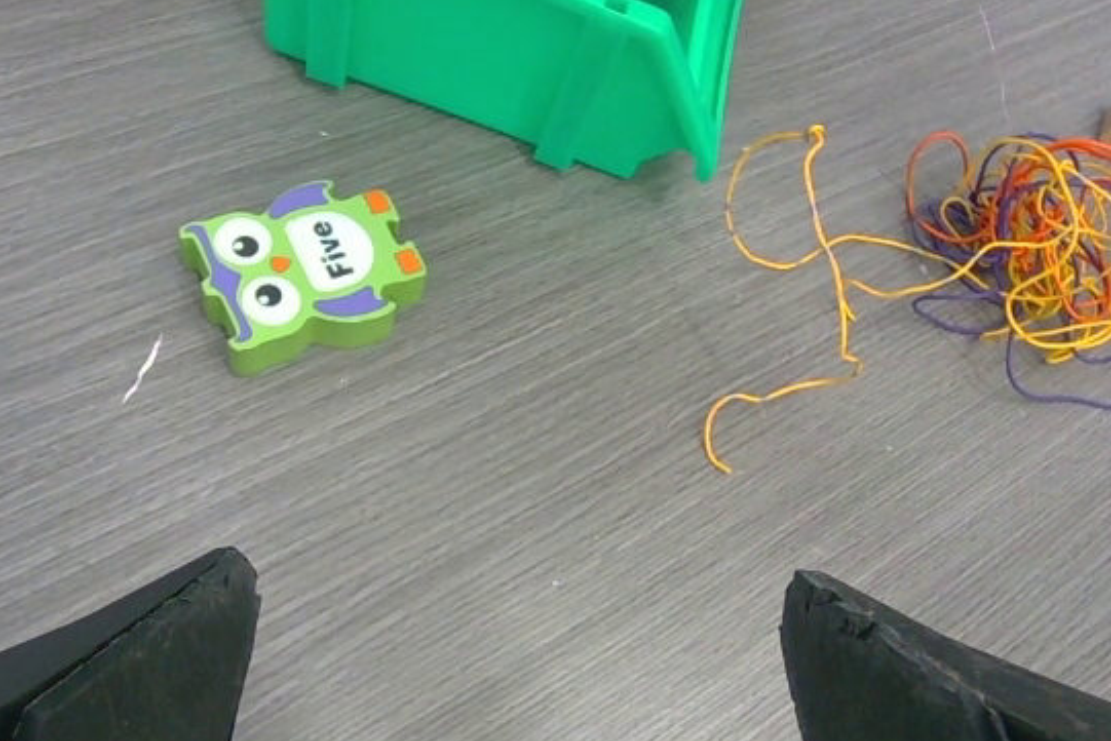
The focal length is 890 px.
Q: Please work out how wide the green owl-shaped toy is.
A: 6.7 centimeters
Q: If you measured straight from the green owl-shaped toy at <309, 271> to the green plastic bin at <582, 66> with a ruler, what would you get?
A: 11.4 centimeters
